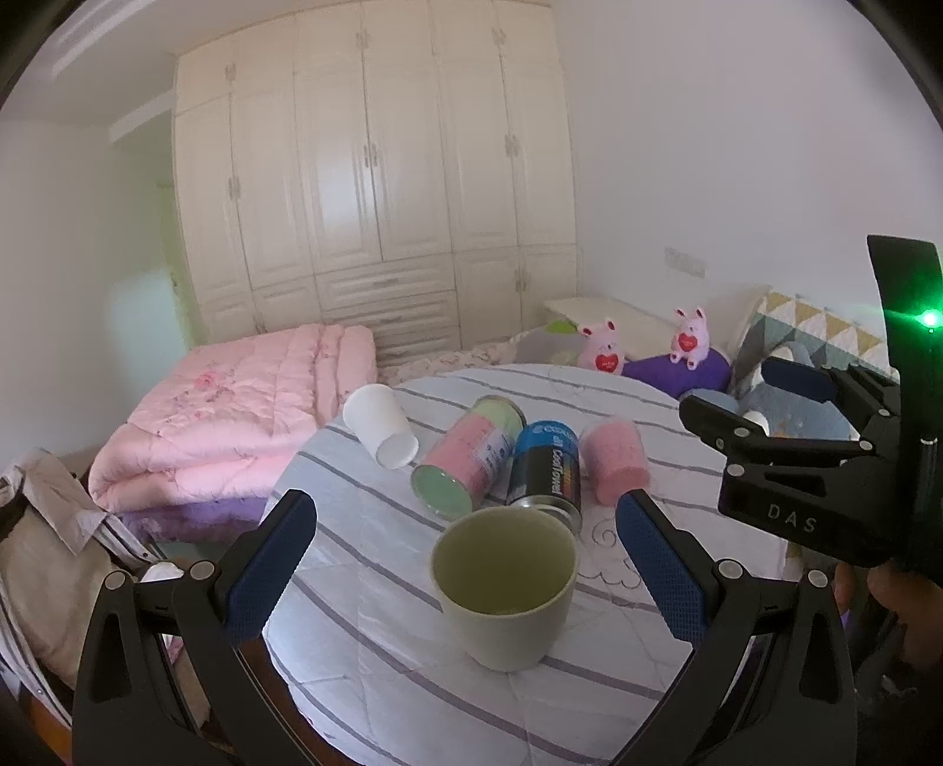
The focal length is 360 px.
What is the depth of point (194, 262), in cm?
159.1
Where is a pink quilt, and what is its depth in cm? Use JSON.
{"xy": [217, 429], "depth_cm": 77.5}
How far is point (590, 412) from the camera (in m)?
0.461
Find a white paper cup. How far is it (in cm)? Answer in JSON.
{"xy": [375, 416], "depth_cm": 39.3}
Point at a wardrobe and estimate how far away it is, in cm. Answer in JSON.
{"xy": [375, 163], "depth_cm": 164.4}
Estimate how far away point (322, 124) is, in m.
1.463
